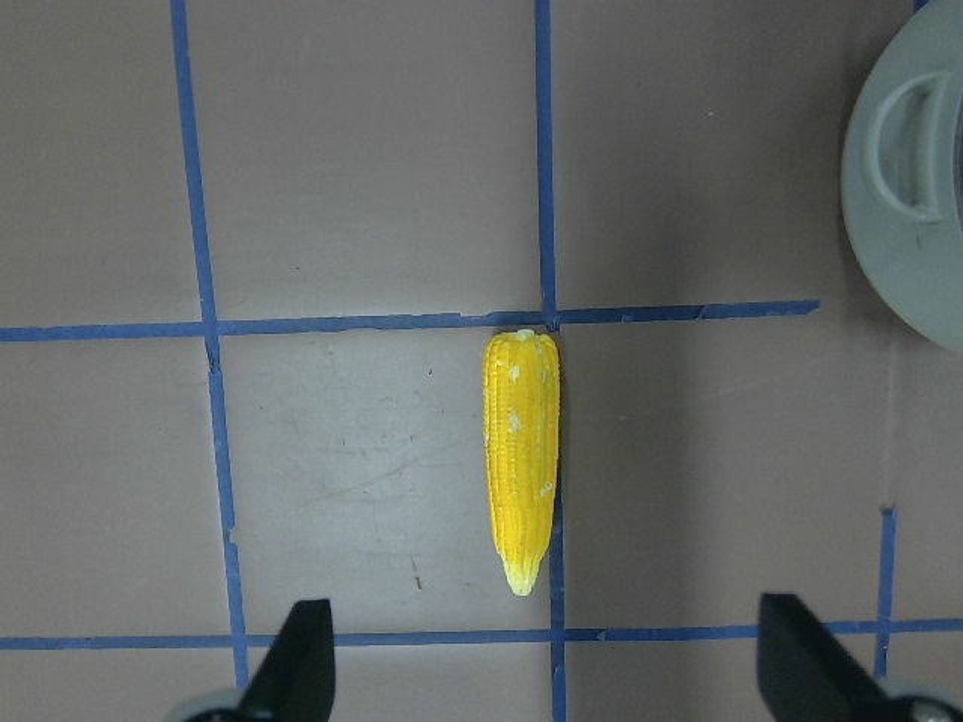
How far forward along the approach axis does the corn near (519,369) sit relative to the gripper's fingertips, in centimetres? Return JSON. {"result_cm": 27.9}
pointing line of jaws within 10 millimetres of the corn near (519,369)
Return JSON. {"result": false}
